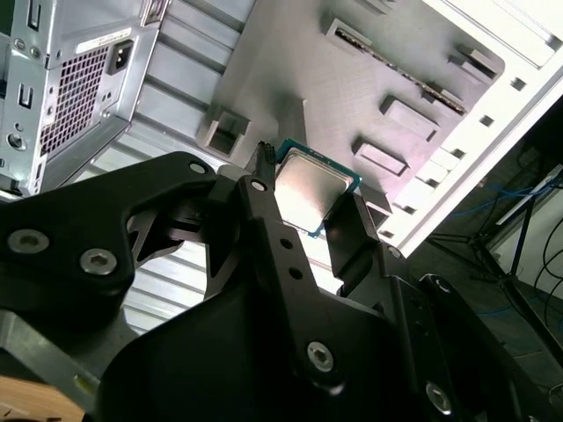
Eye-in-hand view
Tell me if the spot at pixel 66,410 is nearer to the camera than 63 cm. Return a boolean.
False
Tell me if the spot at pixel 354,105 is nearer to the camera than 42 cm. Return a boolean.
True
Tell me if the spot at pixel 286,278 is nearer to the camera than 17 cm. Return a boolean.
True
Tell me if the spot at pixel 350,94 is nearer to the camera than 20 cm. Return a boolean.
False
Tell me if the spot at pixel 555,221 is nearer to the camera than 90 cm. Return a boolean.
False
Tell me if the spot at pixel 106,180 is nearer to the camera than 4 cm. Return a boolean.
False
